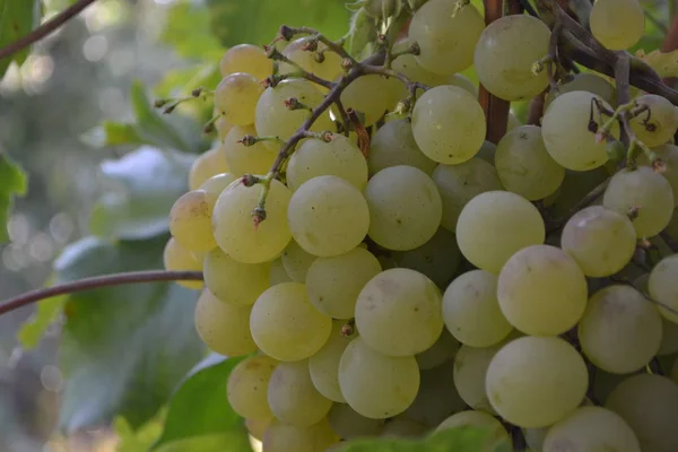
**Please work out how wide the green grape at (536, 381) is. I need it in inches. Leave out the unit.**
0.7

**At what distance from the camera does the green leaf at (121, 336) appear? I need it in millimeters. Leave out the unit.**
350

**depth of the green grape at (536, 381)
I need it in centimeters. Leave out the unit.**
19.4

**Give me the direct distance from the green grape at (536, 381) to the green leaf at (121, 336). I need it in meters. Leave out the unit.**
0.190

